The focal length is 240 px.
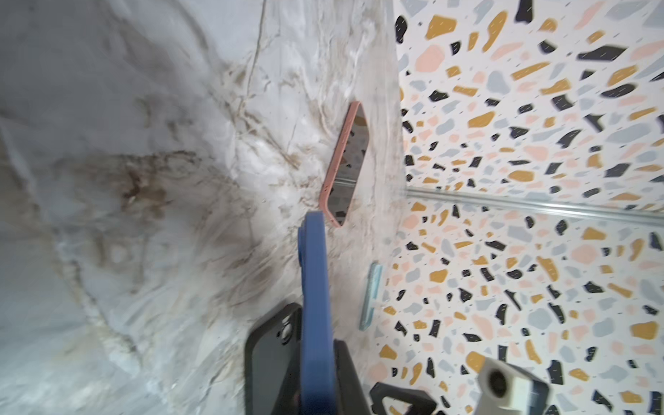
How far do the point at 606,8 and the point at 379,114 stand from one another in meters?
0.37

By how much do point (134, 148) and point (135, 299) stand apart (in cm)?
6.9

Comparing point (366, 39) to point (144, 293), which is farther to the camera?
point (366, 39)

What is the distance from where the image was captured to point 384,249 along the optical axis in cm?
67.6

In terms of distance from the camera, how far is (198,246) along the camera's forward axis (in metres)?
0.15

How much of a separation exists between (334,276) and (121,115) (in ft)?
1.01

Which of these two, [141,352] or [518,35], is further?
[518,35]

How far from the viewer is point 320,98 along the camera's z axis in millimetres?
255

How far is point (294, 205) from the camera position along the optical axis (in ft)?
0.78

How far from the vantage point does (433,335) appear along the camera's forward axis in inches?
30.36

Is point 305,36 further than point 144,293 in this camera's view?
Yes

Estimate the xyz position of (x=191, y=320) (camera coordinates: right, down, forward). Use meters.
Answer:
(-0.088, 0.066, 0.148)

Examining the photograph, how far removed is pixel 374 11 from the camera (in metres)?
0.36

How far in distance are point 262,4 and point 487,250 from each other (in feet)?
2.98

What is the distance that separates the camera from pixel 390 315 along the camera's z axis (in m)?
0.83

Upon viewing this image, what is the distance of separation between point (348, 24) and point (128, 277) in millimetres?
311

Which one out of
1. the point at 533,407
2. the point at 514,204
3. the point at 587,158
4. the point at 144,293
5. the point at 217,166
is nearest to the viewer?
the point at 144,293

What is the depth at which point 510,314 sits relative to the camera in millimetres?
742

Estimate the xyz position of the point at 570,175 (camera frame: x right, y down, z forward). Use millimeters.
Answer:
(657, -82, 701)

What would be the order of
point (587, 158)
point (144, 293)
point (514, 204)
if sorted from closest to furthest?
1. point (144, 293)
2. point (587, 158)
3. point (514, 204)

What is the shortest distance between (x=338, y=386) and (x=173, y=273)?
0.11 metres

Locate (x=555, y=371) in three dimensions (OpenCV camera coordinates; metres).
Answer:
(0.609, 0.417, 0.666)

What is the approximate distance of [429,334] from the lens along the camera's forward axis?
775 millimetres
